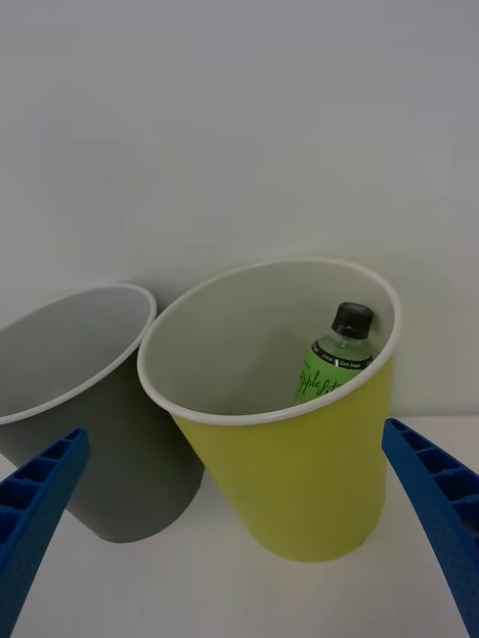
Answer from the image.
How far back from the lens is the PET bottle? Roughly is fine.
34 centimetres.
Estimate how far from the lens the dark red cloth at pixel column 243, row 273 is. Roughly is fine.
There isn't a dark red cloth in this view.
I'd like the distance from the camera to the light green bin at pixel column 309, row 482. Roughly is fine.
29 centimetres.
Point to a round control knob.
This image doesn't seem to have a round control knob in it.
